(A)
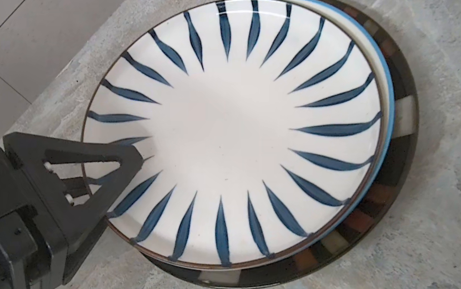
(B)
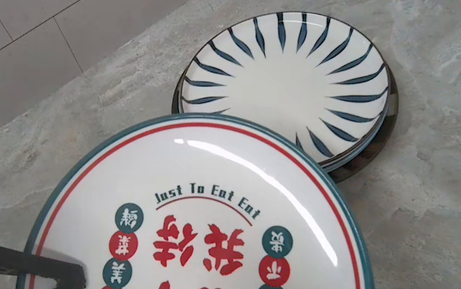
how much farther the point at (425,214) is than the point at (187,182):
95 mm.
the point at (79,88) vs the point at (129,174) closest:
The point at (129,174).
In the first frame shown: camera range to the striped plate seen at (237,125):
289 mm.
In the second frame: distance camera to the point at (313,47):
428 mm.
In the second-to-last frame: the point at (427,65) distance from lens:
284 mm.
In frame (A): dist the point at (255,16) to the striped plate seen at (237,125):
86 mm.
